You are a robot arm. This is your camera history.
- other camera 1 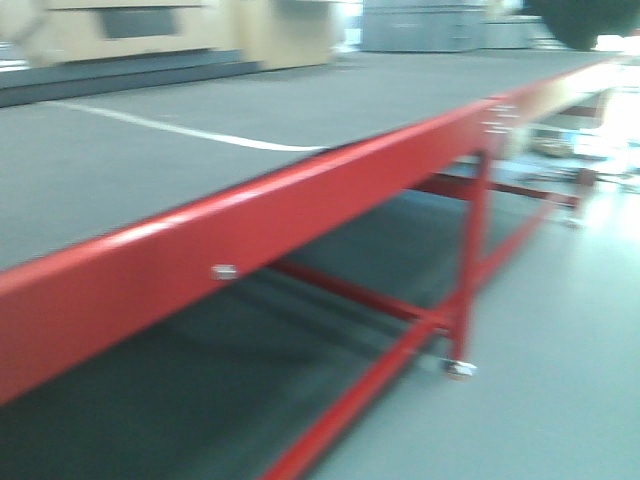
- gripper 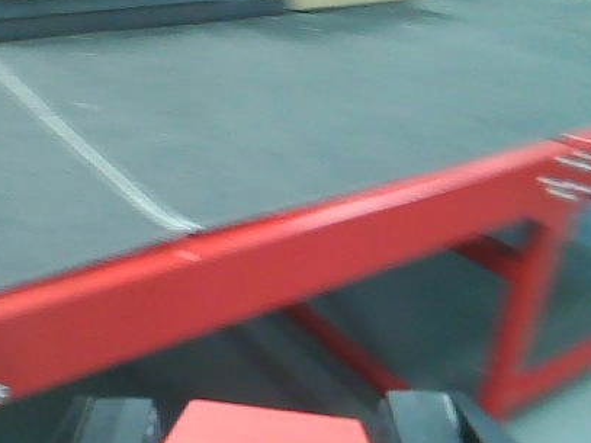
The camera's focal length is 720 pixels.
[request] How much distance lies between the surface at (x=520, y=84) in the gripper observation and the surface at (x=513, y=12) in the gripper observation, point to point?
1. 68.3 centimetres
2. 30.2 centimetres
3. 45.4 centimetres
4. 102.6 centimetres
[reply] 1
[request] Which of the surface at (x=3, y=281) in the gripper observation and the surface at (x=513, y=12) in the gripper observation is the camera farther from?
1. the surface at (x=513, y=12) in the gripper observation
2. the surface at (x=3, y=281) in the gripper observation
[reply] 1
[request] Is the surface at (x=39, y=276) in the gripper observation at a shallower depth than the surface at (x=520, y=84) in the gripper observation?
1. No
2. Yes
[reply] 2
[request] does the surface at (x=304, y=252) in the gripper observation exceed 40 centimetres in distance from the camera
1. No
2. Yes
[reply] 2
